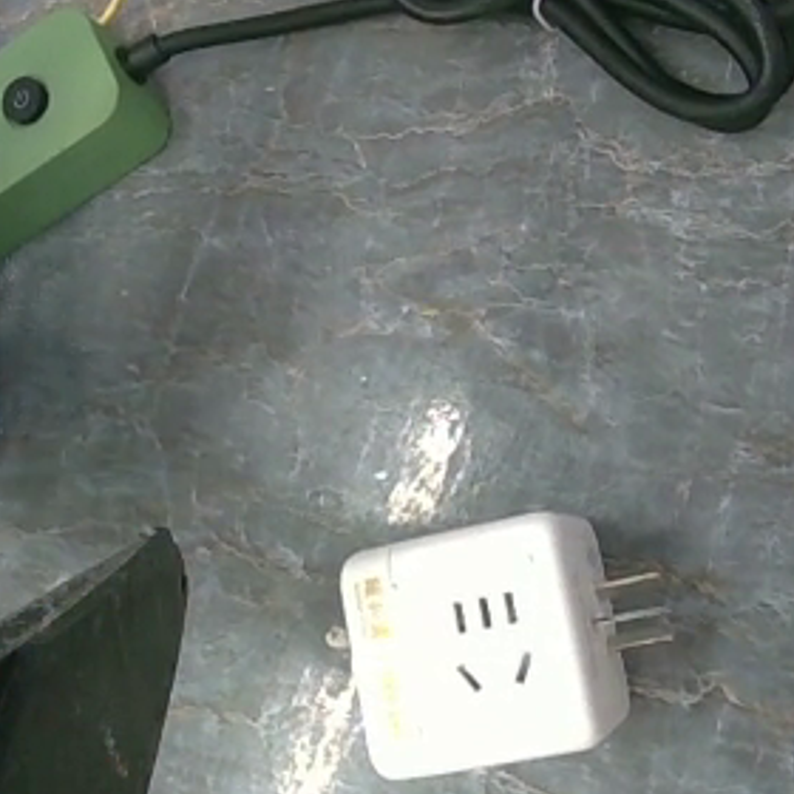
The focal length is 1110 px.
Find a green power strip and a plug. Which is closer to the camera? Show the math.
Green power strip: at (49, 120), depth: about 34.8 cm
Plug: at (491, 636), depth: about 26.2 cm
Compare the depths: 26.2 < 34.8
Closer to the camera: plug
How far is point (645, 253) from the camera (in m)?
0.323
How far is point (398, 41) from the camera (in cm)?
35.2
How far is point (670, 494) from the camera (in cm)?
31.3
